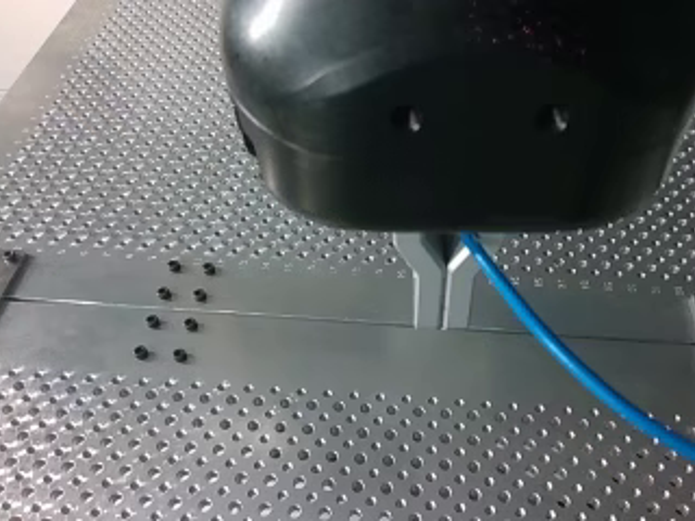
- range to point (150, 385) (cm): 50.8
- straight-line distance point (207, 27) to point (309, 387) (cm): 54.8
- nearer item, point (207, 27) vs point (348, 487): point (348, 487)
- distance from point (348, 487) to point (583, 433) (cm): 17.4
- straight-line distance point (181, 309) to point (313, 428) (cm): 15.8
